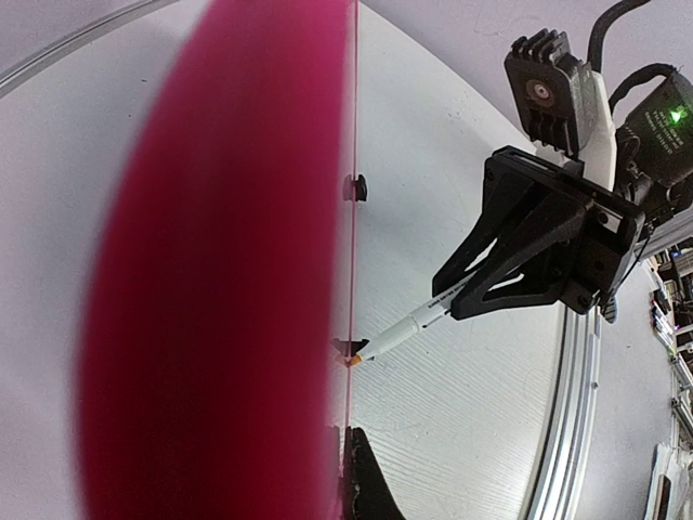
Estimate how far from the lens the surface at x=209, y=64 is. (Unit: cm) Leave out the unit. 36.3
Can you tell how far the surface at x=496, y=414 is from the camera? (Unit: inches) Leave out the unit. 13.5
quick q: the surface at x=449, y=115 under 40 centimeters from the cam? No.
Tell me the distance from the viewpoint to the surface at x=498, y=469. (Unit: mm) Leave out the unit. 316
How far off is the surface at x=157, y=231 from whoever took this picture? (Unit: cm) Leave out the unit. 26.6
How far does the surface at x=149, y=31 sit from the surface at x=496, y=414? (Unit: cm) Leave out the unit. 59.5
